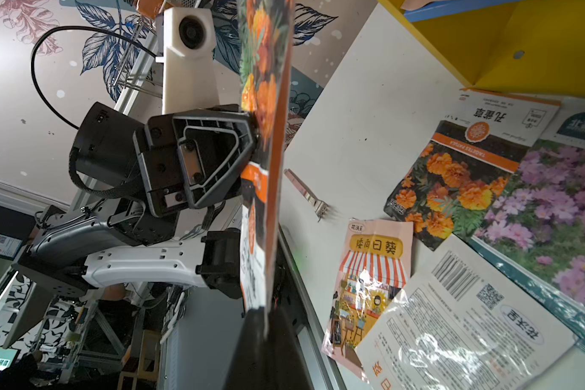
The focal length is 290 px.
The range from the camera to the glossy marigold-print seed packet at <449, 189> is 0.32m.
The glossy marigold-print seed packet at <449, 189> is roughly 0.10m across.
